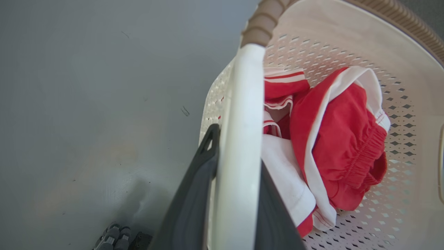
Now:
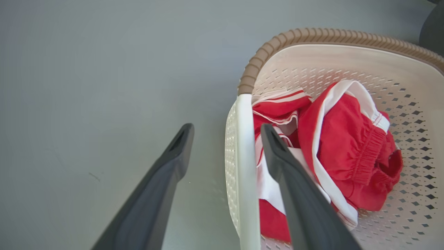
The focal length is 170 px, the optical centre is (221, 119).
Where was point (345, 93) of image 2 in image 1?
[354, 82]
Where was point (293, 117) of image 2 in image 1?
[288, 102]
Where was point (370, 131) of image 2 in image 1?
[372, 129]
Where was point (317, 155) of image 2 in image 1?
[312, 150]
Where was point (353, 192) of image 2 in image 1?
[337, 192]
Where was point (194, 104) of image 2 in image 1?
[174, 73]
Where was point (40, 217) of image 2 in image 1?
out of view
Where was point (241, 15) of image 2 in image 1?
out of view
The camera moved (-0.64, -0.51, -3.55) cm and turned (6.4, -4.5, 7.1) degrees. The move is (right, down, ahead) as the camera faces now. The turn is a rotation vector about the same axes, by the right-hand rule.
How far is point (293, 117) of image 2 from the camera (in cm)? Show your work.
In image 1: (288, 102)
Lens distortion: small
With the camera's turn undone = (288, 102) rotated by (-6.4, 4.5, -7.1) degrees = (302, 112)
Parallax in x = 302 − 293 = 9 px, too small to triangulate
Estimated depth ≈ 19.5 cm
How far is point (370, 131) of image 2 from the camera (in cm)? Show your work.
In image 1: (372, 129)
Lens distortion: too large to triangulate
Estimated depth ≈ 16.2 cm
